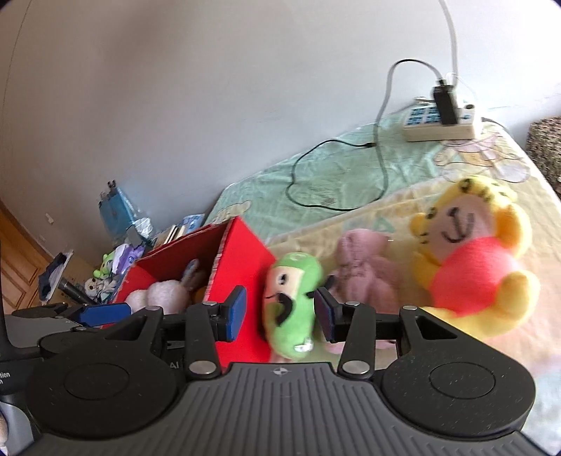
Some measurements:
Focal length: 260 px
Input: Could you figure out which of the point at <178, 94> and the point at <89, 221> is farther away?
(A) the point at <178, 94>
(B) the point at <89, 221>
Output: (B)
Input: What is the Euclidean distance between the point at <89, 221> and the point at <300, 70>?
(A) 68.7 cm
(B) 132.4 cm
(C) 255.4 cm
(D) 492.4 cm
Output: (B)
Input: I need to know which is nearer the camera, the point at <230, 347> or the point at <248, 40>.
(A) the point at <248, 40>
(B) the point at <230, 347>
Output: (B)
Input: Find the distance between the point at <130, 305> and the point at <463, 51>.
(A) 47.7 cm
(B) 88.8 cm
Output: (B)
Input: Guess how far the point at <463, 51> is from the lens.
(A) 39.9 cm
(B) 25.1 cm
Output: (A)
